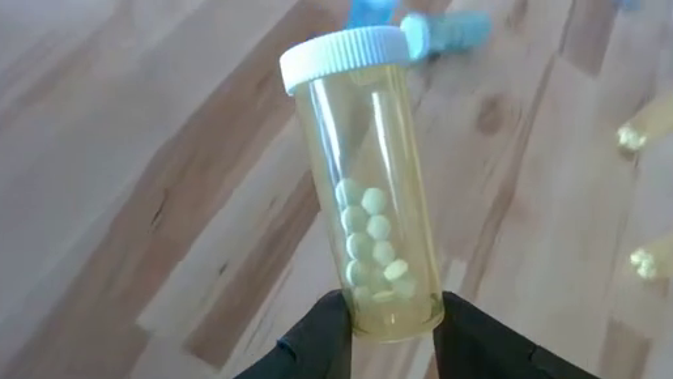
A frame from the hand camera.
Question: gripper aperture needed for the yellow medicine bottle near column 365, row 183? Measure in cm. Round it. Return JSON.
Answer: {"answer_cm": 2}

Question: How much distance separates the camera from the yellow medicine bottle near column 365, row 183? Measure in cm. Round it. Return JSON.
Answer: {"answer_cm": 9}

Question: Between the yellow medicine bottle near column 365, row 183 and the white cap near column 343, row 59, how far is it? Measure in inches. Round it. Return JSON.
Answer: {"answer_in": 1}

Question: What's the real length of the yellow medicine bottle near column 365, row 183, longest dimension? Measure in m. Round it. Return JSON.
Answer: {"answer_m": 0.06}

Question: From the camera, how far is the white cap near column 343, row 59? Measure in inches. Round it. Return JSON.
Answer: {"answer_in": 3}

